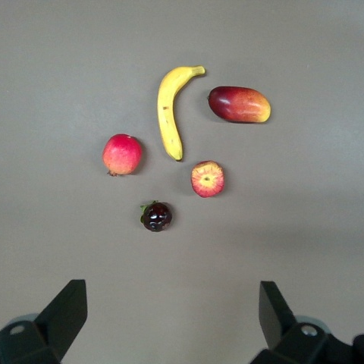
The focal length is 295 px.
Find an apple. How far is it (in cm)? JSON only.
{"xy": [208, 180], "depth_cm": 55.8}
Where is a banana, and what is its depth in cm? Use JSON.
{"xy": [168, 110], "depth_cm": 57.2}
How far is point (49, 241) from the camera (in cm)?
65.6
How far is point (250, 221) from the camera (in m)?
0.626
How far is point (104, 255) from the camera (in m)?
0.653
